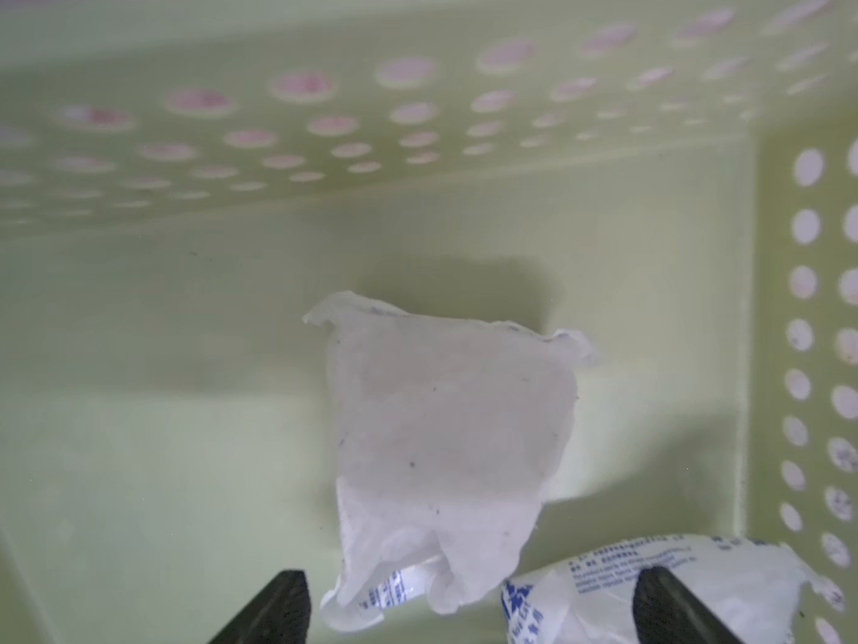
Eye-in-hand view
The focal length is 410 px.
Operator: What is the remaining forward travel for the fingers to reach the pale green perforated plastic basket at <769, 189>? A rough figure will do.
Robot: 8 cm.
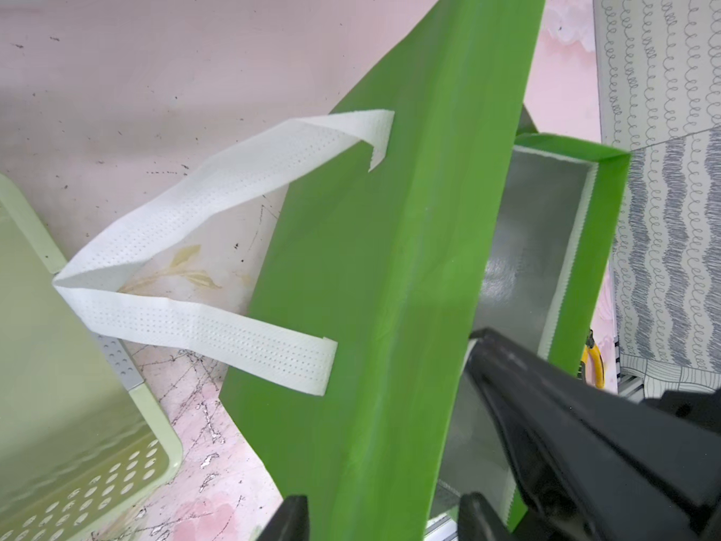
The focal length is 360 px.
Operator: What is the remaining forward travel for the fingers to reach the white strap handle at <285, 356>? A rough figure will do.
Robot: 6 cm.
